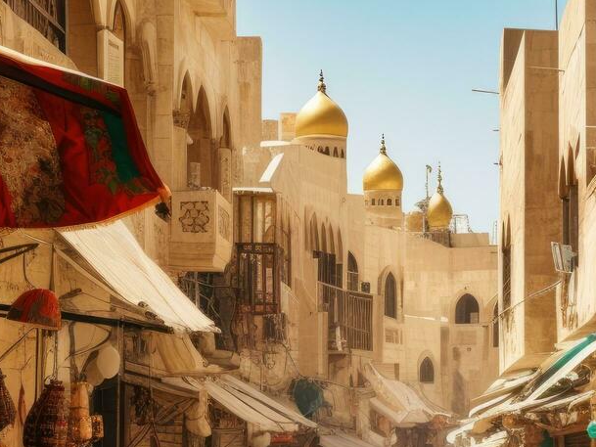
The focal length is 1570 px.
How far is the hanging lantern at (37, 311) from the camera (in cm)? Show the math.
Opposite edges: (7, 314), (61, 314)
Actual size ≈ 33.4 cm
Size in the image = 61 − 7 = 54 px
Distance from the camera = focal length × actual size ÷ size in the image = 1570 × 33.4 ÷ 54 = 971.1 cm
